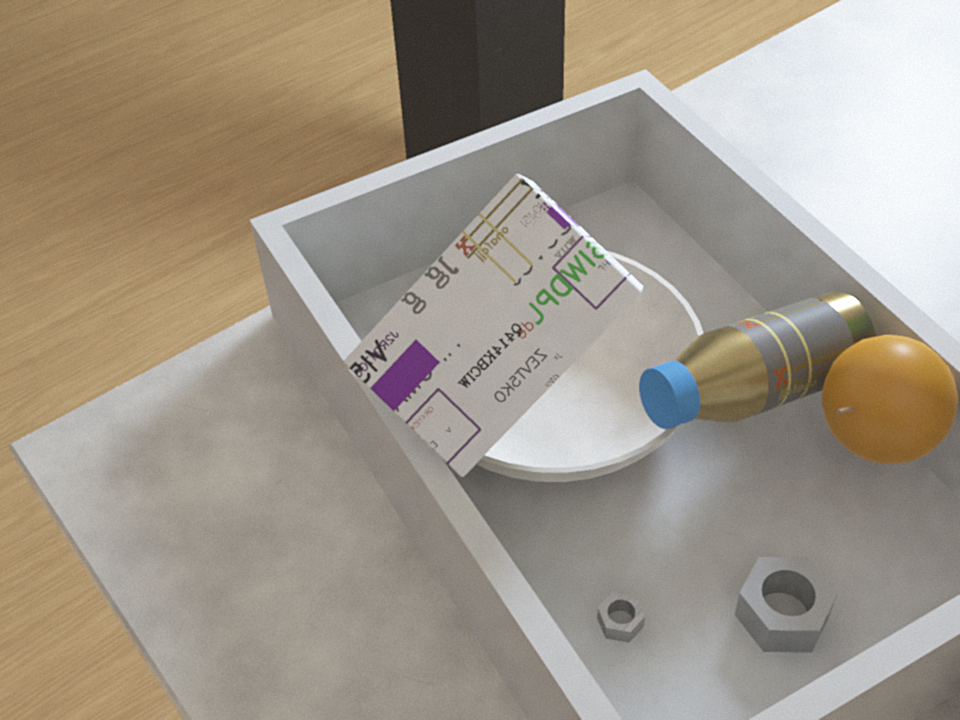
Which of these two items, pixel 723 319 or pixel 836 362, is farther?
pixel 723 319

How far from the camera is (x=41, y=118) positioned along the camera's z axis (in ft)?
7.253

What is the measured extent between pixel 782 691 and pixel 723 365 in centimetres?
15.0

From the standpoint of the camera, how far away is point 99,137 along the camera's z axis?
2.167 m

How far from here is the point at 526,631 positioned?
0.493 meters

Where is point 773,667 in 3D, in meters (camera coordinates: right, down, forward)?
(0.134, 0.140, 0.557)

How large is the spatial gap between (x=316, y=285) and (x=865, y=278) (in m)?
0.280

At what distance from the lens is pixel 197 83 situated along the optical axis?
7.432 feet

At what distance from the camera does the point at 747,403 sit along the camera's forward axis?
57.4 cm

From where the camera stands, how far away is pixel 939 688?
1.730 ft

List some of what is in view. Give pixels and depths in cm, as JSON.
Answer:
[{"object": "bottle", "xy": [755, 362], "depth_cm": 57.2}]

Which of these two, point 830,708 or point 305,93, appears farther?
point 305,93

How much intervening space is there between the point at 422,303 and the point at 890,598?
262mm

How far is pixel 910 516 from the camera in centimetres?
60.8

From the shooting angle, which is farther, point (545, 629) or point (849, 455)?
point (849, 455)

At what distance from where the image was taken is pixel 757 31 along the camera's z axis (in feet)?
7.586

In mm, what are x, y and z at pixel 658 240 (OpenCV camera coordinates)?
(109, -73, 748)

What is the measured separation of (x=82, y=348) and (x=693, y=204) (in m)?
1.315
